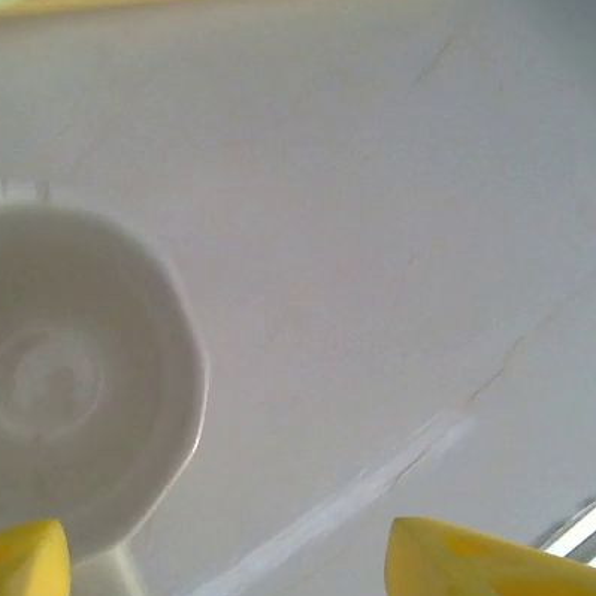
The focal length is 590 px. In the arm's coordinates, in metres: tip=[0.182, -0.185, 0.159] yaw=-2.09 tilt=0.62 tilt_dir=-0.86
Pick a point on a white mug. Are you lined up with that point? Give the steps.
White mug: at (9, 383)
Going straight down, the gripper lands at: (145, 467)
Offset right in the picture ≈ -0.051 m
Offset up in the picture ≈ 0.033 m
Picture right, in the arm's axes = (cos(yaw), sin(yaw)) = (cos(-2.09), sin(-2.09)) = (-0.496, -0.868)
Picture up, in the arm's axes = (-sin(yaw), cos(yaw)) = (0.868, -0.496)
Move = offset right × picture right + offset up × picture up = -0.051 × (-0.496, -0.868) + 0.033 × (0.868, -0.496) = (0.054, 0.028) m
Target = tip + move = (0.182, -0.185) + (0.054, 0.028) = (0.236, -0.157) m
Length of the move = √(0.054² + 0.028²) = 0.061 m
Lined up (within 0.02 m)? 0.061 ≥ 0.02, so no
